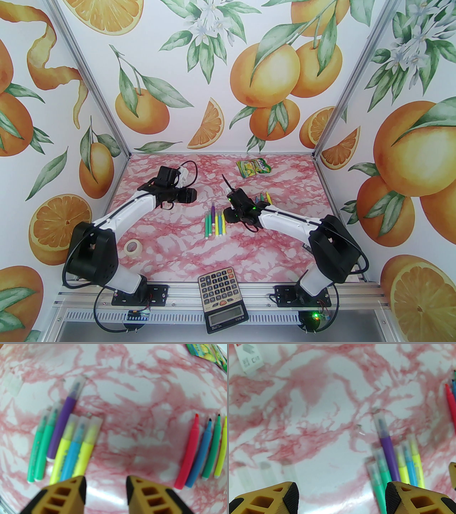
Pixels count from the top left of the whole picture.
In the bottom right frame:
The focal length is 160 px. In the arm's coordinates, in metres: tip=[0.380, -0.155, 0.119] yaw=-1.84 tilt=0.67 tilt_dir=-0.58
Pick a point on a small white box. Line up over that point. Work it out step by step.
Small white box: at (248, 353)
Spot straight below the gripper: (311, 459)
Offset right in the image: about -0.093 m
Offset up in the image: about 0.134 m
Image right, in the arm's axes = (cos(yaw), sin(yaw)) = (cos(-1.84), sin(-1.84)) = (-0.266, -0.964)
Image up, in the arm's axes = (-sin(yaw), cos(yaw)) = (0.964, -0.266)
Move = offset right * image right + offset up * image up = -0.093 * (-0.266, -0.964) + 0.134 * (0.964, -0.266) = (0.154, 0.054) m
Target = tip + move = (0.380, -0.155) + (0.154, 0.054) = (0.534, -0.101) m
Distance to move = sqrt(0.154^2 + 0.054^2) = 0.163 m
Lined up to begin with (within 0.02 m)? 0.163 >= 0.02, so no
